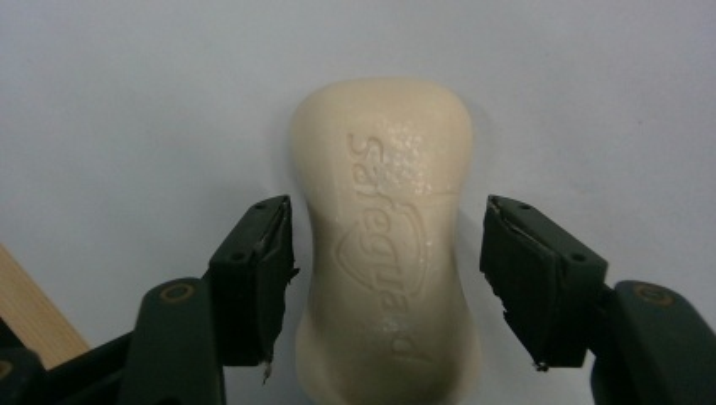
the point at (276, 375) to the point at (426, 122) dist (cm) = 9.0
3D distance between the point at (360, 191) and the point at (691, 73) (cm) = 12.1
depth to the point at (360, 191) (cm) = 7.4
